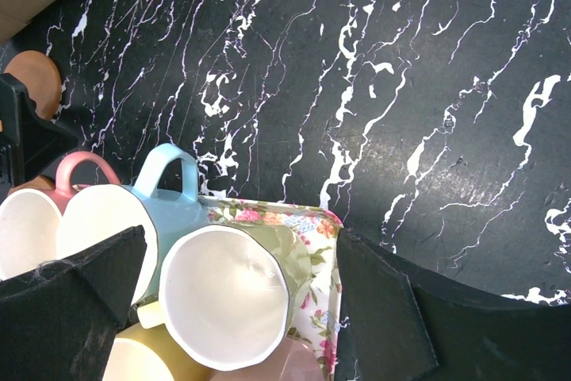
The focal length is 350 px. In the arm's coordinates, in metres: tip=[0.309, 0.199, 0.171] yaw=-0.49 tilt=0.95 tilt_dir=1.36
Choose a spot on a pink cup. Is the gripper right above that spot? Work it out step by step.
Pink cup: pixel (29, 212)
Going straight down, the gripper lands at: (309, 219)
Gap right in the picture ~ -0.203 m
Gap up in the picture ~ 0.007 m
Picture right, in the arm's axes = (cos(yaw), sin(yaw)) = (cos(-0.49), sin(-0.49)) = (0.882, -0.471)
Picture up, in the arm's axes = (-sin(yaw), cos(yaw)) = (0.471, 0.882)
Move = gap right * picture right + gap up * picture up = -0.203 * (0.882, -0.471) + 0.007 * (0.471, 0.882) = (-0.176, 0.102) m
Goal = tip + move = (0.309, 0.199) + (-0.176, 0.102) = (0.133, 0.301) m
Distance to move = sqrt((-0.176)**2 + 0.102**2) = 0.203 m
Lined up (within 0.02 m)? 0.203 >= 0.02, so no
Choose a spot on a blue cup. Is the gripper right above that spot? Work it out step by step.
Blue cup: pixel (109, 208)
Going straight down, the gripper lands at: (309, 219)
Gap right in the picture ~ -0.109 m
Gap up in the picture ~ 0.011 m
Picture right, in the arm's axes = (cos(yaw), sin(yaw)) = (cos(-0.49), sin(-0.49)) = (0.882, -0.471)
Picture up, in the arm's axes = (-sin(yaw), cos(yaw)) = (0.471, 0.882)
Move = gap right * picture right + gap up * picture up = -0.109 * (0.882, -0.471) + 0.011 * (0.471, 0.882) = (-0.091, 0.061) m
Goal = tip + move = (0.309, 0.199) + (-0.091, 0.061) = (0.218, 0.260) m
Distance to move = sqrt((-0.091)**2 + 0.061**2) = 0.110 m
Lined up (within 0.02 m)? 0.110 >= 0.02, so no
